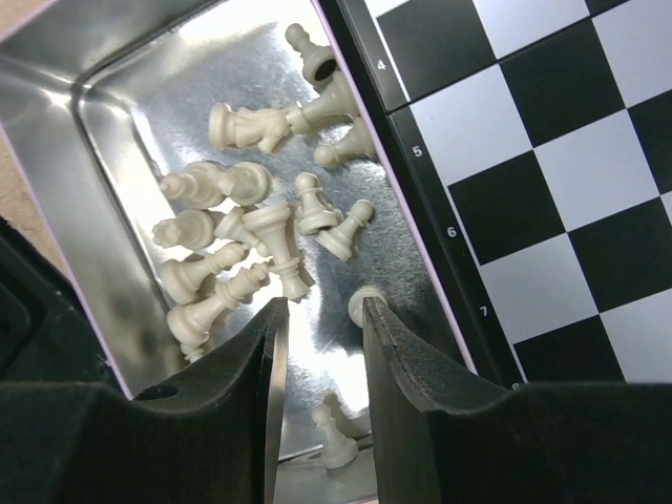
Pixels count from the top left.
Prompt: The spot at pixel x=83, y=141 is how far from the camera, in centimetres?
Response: Roughly 19.5 centimetres.

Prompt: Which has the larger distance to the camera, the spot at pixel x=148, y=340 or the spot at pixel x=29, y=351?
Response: The spot at pixel x=29, y=351.

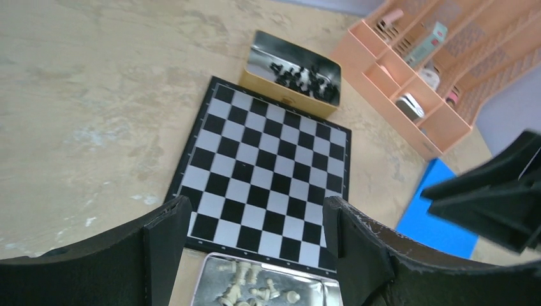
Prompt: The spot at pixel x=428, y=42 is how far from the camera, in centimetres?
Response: Roughly 63.0 centimetres.

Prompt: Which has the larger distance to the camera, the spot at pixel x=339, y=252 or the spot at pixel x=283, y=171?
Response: The spot at pixel x=283, y=171.

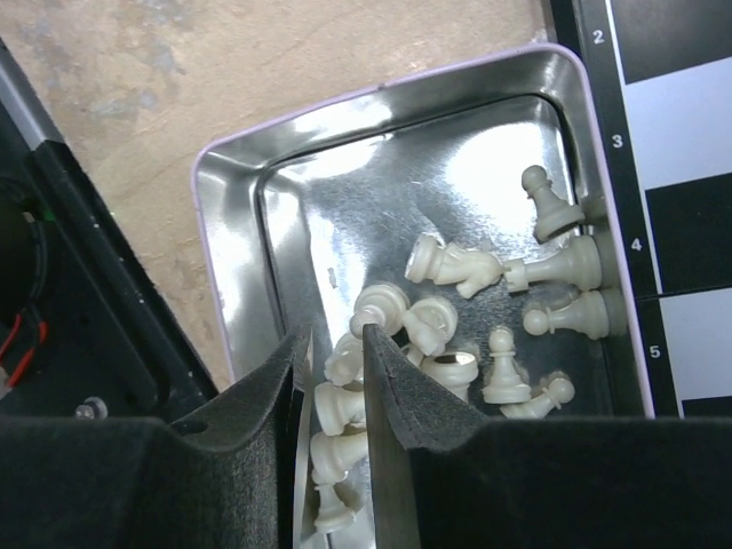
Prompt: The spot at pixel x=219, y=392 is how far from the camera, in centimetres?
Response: Roughly 21.5 centimetres.

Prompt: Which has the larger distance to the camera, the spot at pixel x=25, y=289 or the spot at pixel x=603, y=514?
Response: The spot at pixel x=25, y=289.

